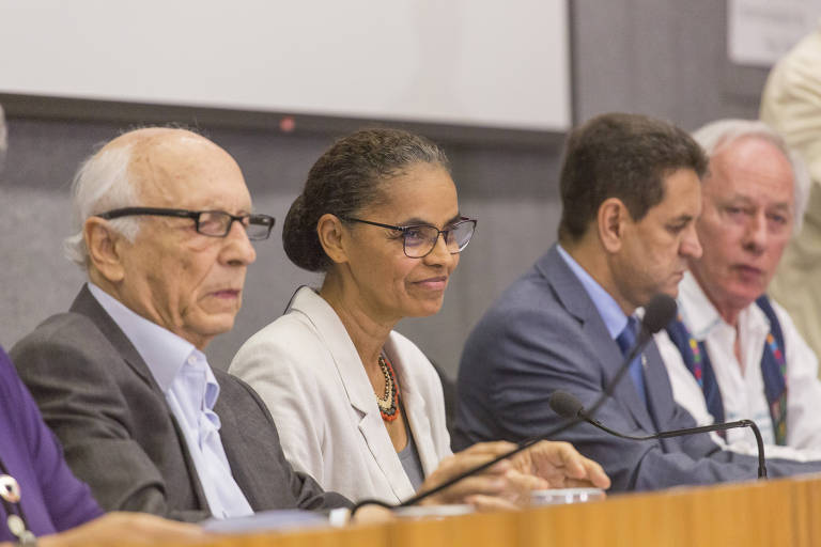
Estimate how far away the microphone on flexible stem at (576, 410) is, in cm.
428.5
